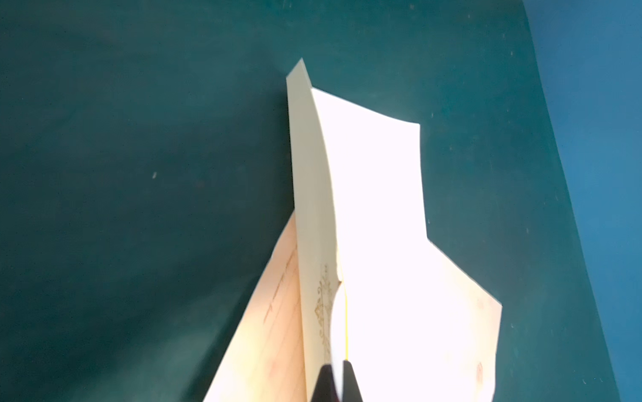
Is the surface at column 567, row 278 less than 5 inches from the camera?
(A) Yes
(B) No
(B) No
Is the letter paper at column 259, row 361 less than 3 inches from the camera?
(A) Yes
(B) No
(B) No
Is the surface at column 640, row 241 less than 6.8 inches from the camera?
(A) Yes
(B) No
(B) No
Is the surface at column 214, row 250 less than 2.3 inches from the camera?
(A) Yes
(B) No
(B) No
